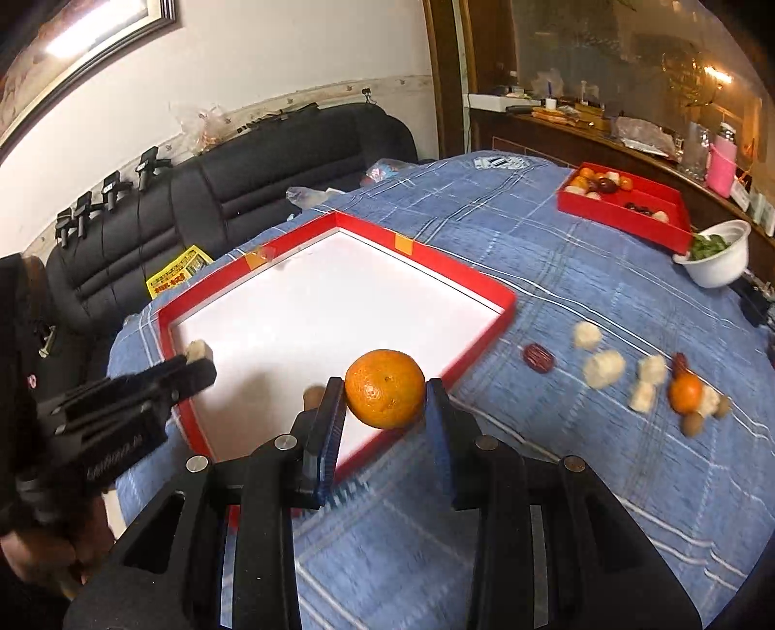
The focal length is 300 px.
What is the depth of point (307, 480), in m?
0.068
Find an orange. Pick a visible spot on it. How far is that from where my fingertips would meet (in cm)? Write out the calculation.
Where the fingertips would meet: pixel (386, 398), depth ≈ 12.9 cm
Orange: pixel (383, 384), depth ≈ 10.8 cm
Forward = object depth - fingertip depth = 10.8 - 12.9 = -2.1 cm
Right of the fingertips ≈ -0.1 cm
Down from the fingertips ≈ -1.2 cm
Total distance = √(forward² + right² + down²) = √((-2.1)² + (-0.1)² + (-1.2)²) = 2.4 cm
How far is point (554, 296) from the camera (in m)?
0.257
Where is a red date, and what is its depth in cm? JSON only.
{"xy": [539, 359], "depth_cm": 19.9}
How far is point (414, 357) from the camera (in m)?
0.225
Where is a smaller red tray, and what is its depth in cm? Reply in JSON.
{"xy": [609, 211], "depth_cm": 32.8}
